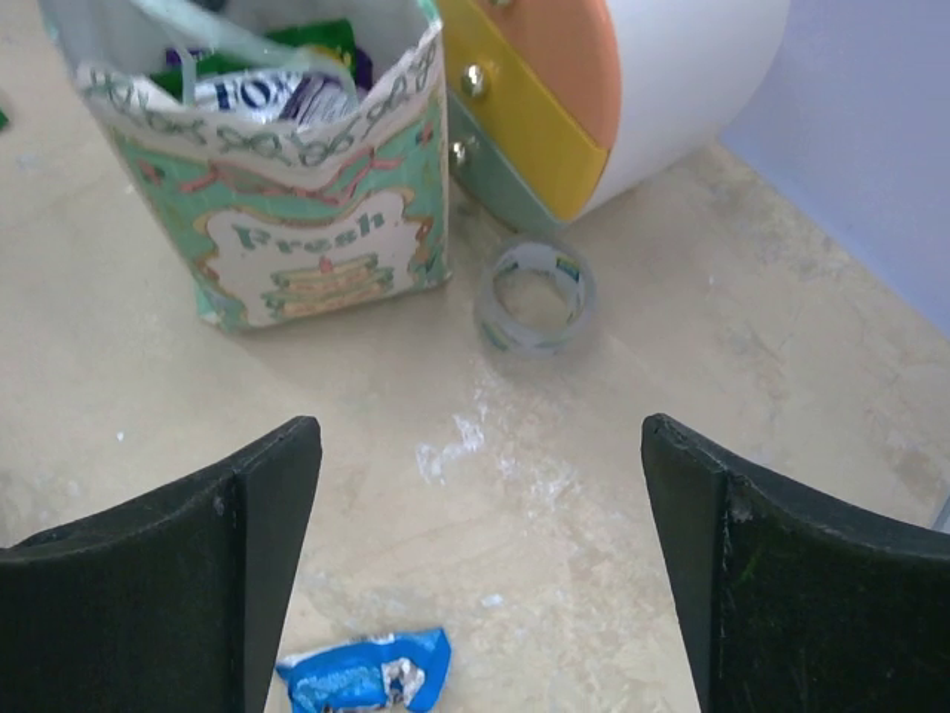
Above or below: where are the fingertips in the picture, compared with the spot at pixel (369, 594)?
above

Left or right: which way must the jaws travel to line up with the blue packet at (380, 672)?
left

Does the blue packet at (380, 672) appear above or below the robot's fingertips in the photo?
below

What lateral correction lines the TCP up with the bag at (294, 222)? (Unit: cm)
10.1 to the left

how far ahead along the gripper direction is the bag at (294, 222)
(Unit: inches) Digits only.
6.9

